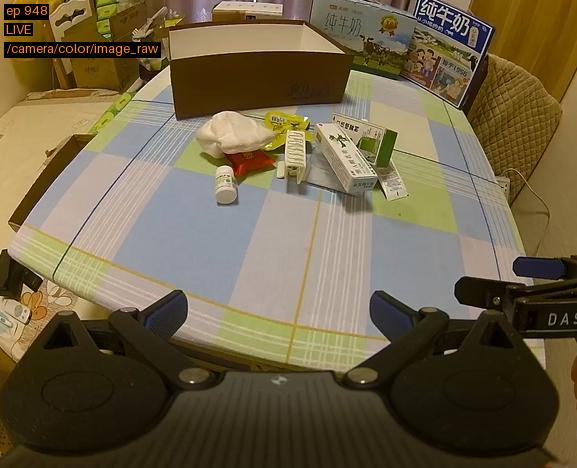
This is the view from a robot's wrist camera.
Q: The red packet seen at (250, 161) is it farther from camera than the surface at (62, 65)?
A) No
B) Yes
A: A
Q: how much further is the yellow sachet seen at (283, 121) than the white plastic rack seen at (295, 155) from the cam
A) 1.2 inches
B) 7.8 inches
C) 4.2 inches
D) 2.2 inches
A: C
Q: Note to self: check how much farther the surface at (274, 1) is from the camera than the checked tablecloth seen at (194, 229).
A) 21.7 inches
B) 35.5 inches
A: B
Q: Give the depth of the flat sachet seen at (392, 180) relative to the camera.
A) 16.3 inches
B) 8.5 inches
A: A
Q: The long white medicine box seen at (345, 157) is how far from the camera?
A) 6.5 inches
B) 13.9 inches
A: B
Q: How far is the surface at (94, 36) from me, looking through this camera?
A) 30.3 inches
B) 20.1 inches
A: A
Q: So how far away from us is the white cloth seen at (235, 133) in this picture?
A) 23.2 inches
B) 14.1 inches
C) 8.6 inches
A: B
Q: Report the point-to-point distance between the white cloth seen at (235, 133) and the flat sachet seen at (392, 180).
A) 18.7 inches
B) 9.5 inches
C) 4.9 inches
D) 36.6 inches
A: B
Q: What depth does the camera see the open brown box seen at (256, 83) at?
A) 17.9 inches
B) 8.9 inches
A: A
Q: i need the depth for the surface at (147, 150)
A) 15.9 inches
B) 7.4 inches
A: A
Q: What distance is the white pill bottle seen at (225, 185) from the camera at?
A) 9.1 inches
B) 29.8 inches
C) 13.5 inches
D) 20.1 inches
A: C
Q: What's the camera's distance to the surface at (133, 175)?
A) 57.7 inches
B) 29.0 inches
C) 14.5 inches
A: C
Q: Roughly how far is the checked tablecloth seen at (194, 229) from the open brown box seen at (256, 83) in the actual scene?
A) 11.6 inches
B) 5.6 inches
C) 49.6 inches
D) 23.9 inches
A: A
